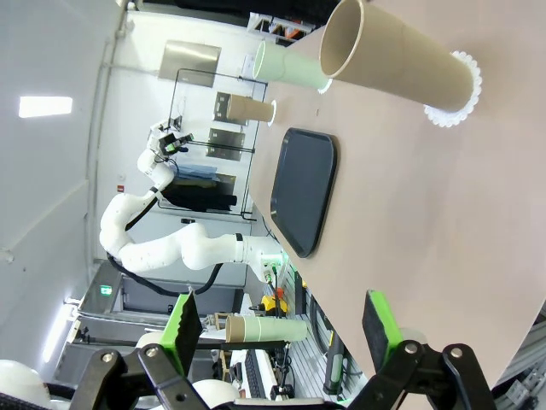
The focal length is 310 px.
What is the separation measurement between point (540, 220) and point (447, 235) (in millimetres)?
118

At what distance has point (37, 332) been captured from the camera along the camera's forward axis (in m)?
2.388

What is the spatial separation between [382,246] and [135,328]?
3878 mm

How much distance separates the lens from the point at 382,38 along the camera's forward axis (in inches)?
8.57

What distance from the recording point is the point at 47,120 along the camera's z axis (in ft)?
7.524

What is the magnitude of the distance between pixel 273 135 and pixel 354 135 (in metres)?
0.541

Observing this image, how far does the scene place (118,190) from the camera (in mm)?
4171

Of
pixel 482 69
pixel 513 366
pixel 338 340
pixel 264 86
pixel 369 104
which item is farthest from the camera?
pixel 264 86

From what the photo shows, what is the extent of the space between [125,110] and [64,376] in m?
3.548

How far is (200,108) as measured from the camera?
13.367ft

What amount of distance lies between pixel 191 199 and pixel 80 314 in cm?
226.1

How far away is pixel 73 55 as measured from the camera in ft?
7.935

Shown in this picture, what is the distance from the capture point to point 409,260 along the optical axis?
0.358 meters

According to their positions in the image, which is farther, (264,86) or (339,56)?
(264,86)

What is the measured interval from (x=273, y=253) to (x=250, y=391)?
0.629 m

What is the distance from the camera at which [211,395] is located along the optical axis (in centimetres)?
44.7

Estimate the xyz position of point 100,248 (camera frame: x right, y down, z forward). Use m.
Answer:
(-2.822, 0.574, 4.460)

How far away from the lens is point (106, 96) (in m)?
3.656

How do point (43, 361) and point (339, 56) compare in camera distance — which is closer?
point (339, 56)

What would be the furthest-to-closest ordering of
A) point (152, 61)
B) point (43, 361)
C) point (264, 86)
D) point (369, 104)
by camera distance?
1. point (264, 86)
2. point (152, 61)
3. point (43, 361)
4. point (369, 104)

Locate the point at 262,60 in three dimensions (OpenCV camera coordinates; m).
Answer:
(-0.023, -0.316, 0.583)

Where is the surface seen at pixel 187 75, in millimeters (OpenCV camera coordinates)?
(-1197, -1916, 3878)

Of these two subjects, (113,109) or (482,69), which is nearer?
(482,69)
